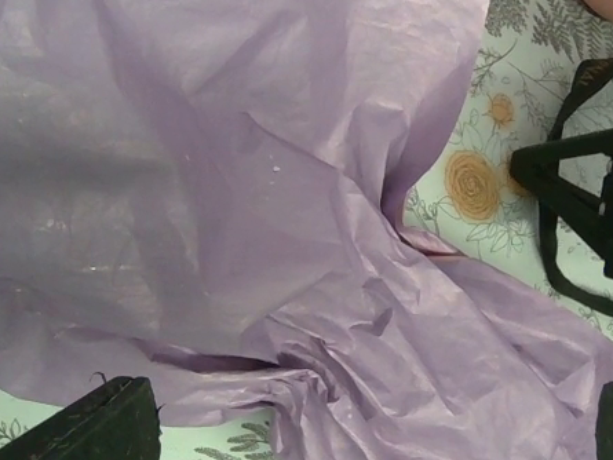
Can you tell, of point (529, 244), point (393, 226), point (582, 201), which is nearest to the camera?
point (393, 226)

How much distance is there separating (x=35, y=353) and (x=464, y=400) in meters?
0.138

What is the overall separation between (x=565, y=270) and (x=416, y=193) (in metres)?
0.111

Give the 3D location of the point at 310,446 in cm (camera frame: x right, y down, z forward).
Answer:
(0.2, 6.8, 19.4)

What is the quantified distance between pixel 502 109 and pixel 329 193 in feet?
0.573

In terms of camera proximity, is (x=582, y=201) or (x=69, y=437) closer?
(x=69, y=437)

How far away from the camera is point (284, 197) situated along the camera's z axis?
0.196 m

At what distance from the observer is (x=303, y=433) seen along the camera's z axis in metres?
0.193

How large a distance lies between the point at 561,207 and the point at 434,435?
152 millimetres

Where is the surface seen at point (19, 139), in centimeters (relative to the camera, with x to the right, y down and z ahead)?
(-6.0, -1.9, 13.2)

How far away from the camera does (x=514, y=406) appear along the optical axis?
217 mm

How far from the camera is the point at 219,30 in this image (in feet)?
0.551

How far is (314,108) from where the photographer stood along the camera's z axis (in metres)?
0.214

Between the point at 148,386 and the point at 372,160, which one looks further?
the point at 372,160

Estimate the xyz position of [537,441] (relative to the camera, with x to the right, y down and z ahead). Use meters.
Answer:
(0.087, 0.080, 0.220)

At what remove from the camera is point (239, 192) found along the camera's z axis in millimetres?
186

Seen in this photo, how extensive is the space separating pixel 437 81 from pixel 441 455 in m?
0.138

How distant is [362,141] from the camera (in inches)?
9.16

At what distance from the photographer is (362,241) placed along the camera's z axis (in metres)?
0.208

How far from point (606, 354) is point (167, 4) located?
0.238 m

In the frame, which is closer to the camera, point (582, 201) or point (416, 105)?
point (416, 105)

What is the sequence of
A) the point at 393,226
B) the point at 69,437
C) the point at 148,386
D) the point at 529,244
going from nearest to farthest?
the point at 69,437 → the point at 148,386 → the point at 393,226 → the point at 529,244

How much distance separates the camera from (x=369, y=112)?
231 millimetres
